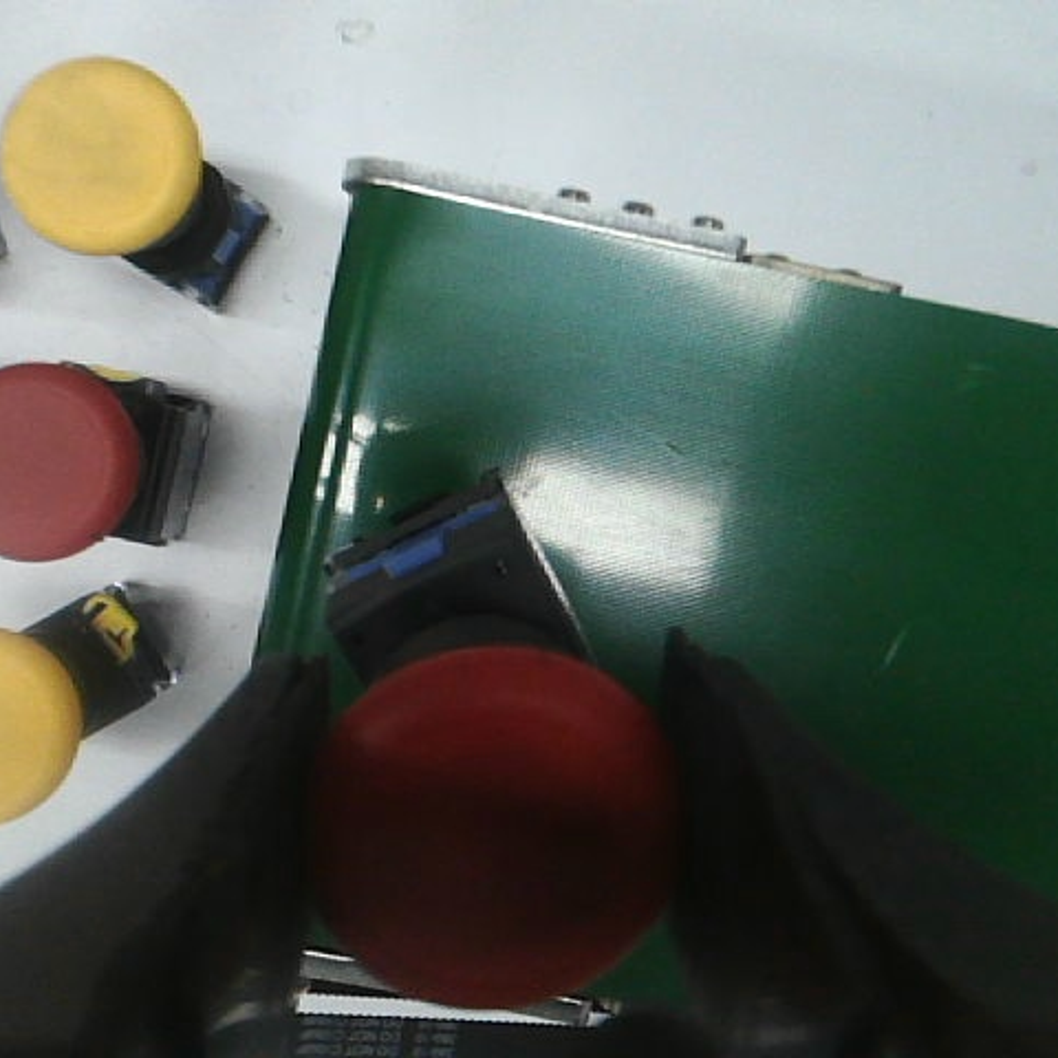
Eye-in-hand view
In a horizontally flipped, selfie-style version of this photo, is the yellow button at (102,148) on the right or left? Right.
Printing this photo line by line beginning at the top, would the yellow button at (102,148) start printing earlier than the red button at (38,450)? Yes.
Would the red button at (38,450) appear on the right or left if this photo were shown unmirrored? Left.
